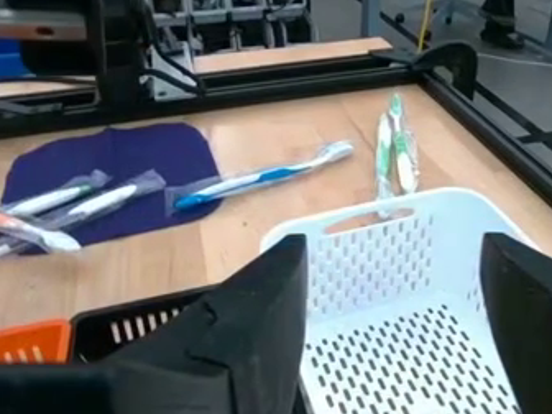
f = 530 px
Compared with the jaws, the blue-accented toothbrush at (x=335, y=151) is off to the left.
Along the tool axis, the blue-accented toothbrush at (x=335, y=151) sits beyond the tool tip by 0.412 metres.
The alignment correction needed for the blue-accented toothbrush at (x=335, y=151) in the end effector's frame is 0.017 metres left and 0.123 metres down.
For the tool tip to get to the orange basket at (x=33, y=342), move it 0.181 metres left, 0.140 metres down and 0.141 metres forward.
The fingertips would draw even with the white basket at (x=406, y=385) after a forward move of 0.154 metres.
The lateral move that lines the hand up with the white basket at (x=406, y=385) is 0.028 metres right.
